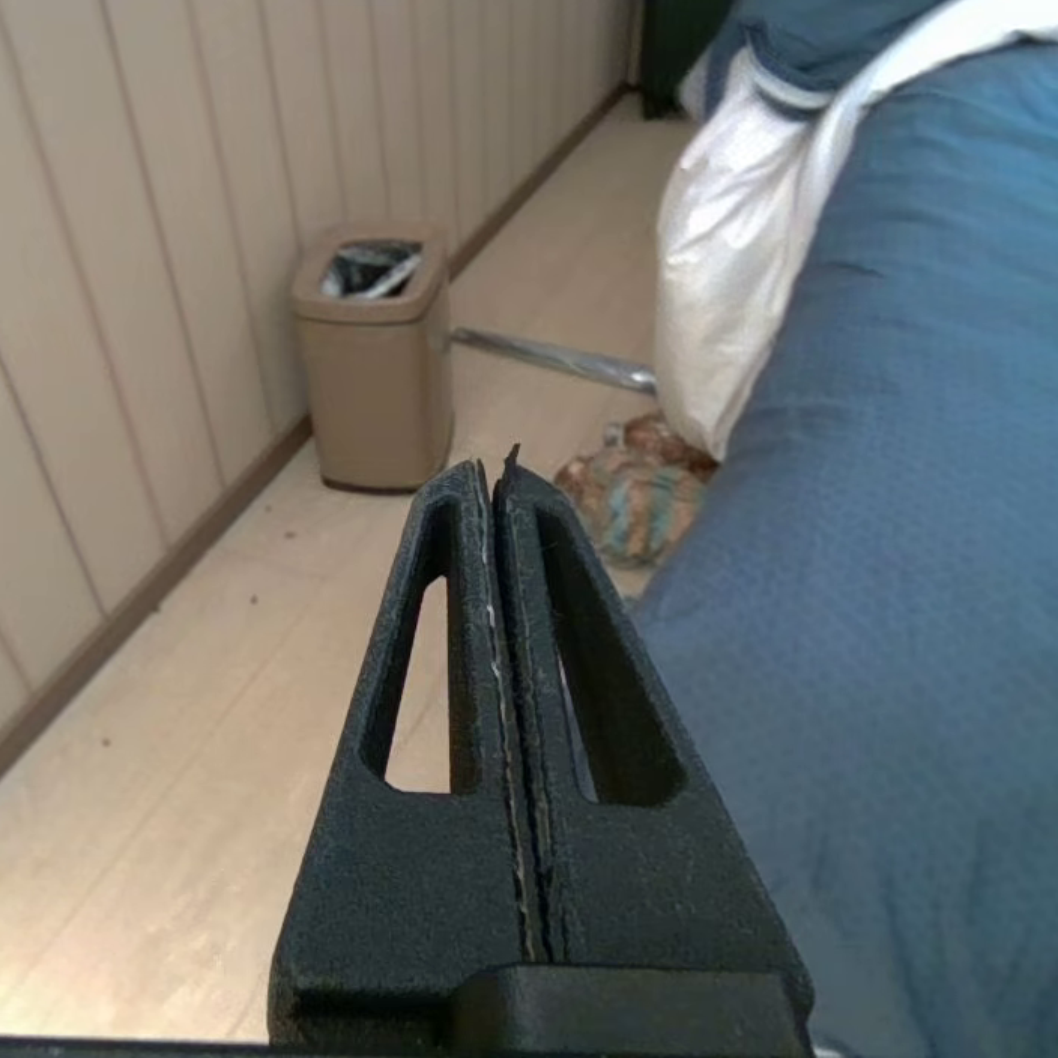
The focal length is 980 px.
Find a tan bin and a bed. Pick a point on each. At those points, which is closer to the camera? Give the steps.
Tan bin: at (374, 358), depth: about 113.5 cm
Bed: at (1018, 577), depth: about 37.8 cm
Depths: 37.8 < 113.5
Answer: bed
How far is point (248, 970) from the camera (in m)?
0.843
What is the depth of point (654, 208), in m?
1.734
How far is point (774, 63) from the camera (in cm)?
85.1
